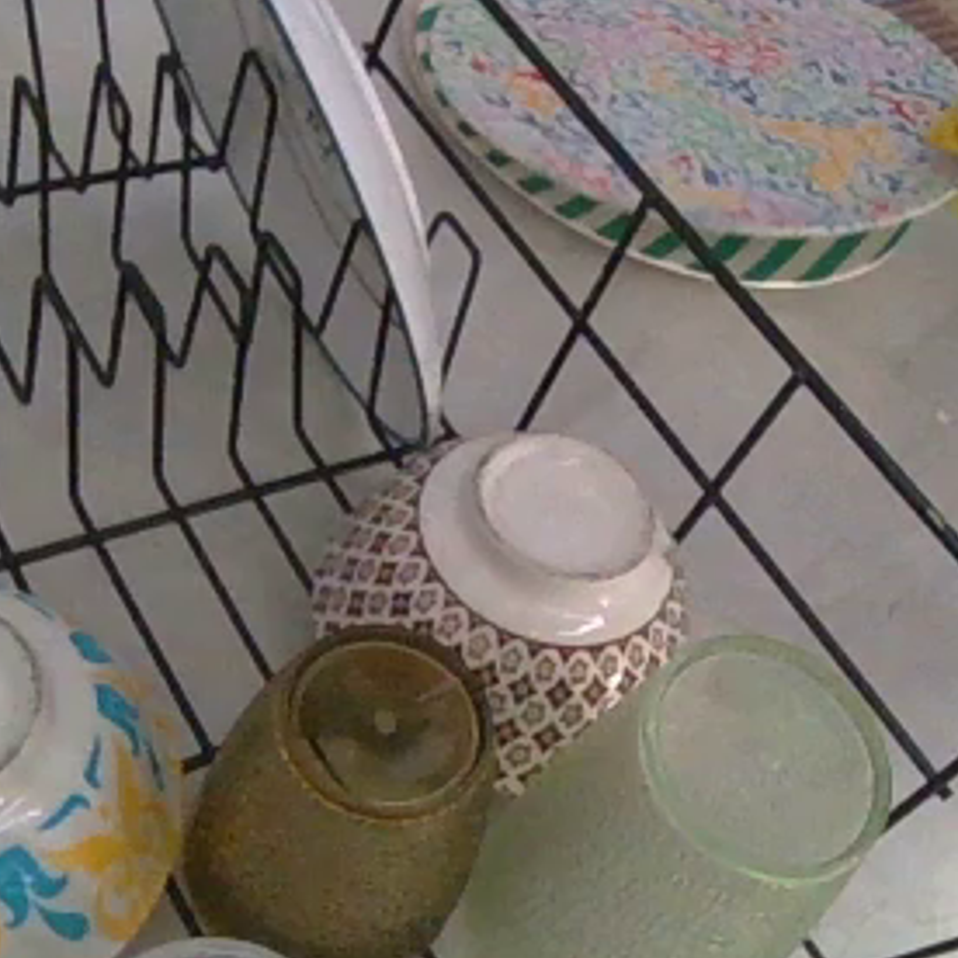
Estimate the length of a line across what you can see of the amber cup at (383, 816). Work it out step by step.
Real size: about 6.3 cm
Endpoints: (223, 745), (474, 856)
Size in pixels = sqrt((474 - 223)^2 + (856 - 745)^2) = 274 px
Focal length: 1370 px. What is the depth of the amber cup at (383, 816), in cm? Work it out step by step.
Distance = focal length * real size / size in pixels = 1370 * 6.3 / 274 = 31.5 cm
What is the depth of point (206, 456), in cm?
45.3
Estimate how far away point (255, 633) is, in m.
0.41
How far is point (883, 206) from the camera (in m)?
0.59
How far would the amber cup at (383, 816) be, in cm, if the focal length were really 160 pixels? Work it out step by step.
Distance = focal length * real size / size in pixels = 160 * 6.3 / 274 = 3.7 cm
